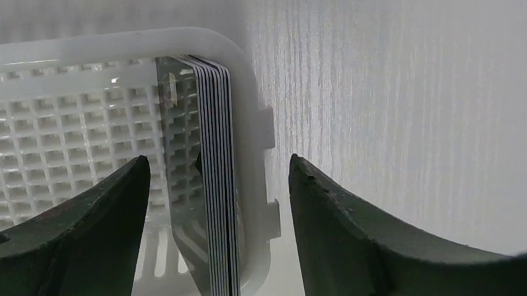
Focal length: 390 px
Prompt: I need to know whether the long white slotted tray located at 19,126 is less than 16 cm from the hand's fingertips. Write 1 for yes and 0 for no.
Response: 1

